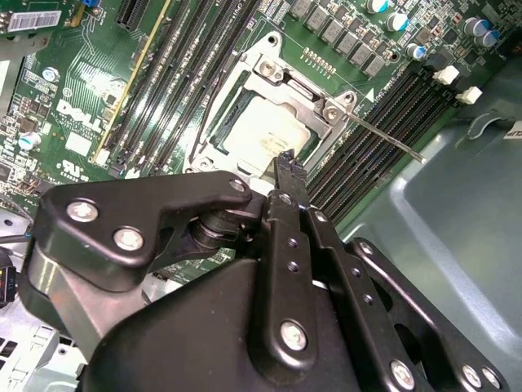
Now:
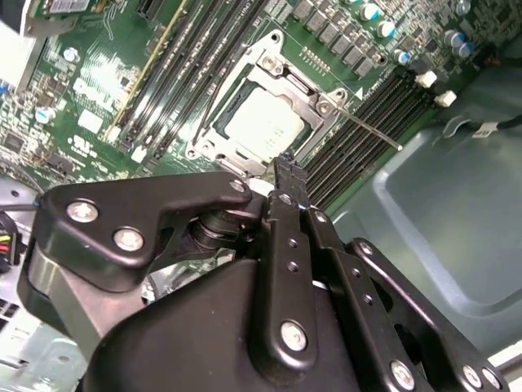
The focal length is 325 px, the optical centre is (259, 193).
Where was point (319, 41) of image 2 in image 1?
[322, 40]
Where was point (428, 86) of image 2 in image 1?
[449, 82]
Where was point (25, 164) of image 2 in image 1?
[14, 193]
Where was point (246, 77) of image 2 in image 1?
[243, 86]
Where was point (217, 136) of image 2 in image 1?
[215, 152]
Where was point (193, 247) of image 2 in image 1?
on the gripper
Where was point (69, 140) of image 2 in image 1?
[58, 165]
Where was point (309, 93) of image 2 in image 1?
[314, 99]
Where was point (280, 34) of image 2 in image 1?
[278, 36]
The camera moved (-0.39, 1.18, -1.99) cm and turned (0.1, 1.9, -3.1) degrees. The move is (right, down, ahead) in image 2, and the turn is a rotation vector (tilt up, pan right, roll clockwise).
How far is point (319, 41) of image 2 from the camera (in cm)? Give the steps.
In image 1: (322, 40)
Lens distortion: small
Without the rotation = (322, 40) rotated by (-0.1, -1.9, 3.1) degrees = (319, 45)
Disparity in y = 45 - 41 = 4 px, too small to triangulate
Estimated depth ~ 19.6 cm
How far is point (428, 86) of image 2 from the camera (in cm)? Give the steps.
In image 1: (449, 82)
Lens distortion: small
Without the rotation = (449, 82) rotated by (-0.1, -1.9, 3.1) degrees = (440, 95)
Disparity in x = 440 - 428 = 12 px
Pixels from centre = 440 - 259 = 181 px
Depth = (focal length * move right - pixels from centre * move ahead) / disparity = (325 * (-0.39) - 181 * (-1.99)) / 12 = (-126.75 - (-360.19)) / 12 = 233.44 / 12 = 19.5 cm
